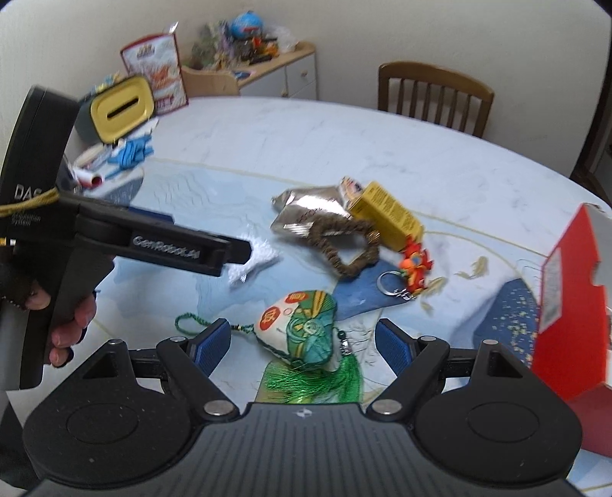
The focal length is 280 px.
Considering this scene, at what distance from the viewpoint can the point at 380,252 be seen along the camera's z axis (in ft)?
0.98

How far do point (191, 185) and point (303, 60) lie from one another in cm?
88.1

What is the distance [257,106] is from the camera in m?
0.60

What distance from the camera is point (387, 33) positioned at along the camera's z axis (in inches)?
33.28

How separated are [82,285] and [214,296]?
147 mm

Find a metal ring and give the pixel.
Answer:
(390, 283)

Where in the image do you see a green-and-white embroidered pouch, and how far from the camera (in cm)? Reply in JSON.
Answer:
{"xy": [302, 331], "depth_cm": 19.6}

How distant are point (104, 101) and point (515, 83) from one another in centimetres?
137.1

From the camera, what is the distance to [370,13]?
80.1 cm

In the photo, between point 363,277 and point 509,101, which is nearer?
point 363,277

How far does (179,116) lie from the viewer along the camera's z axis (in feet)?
2.03

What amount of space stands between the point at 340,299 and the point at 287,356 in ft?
0.29

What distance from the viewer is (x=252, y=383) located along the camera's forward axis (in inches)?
8.55

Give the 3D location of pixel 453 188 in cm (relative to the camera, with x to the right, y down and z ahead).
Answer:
(21.9, -9.8, 36.9)

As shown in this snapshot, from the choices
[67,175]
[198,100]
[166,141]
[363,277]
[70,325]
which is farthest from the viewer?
[198,100]

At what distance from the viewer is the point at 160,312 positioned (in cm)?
26.4

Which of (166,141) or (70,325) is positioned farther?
(166,141)

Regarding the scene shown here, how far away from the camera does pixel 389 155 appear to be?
427mm

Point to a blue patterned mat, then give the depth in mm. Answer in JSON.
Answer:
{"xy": [184, 199], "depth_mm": 382}

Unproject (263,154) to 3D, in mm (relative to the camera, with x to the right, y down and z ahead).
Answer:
(-66, -166, 446)
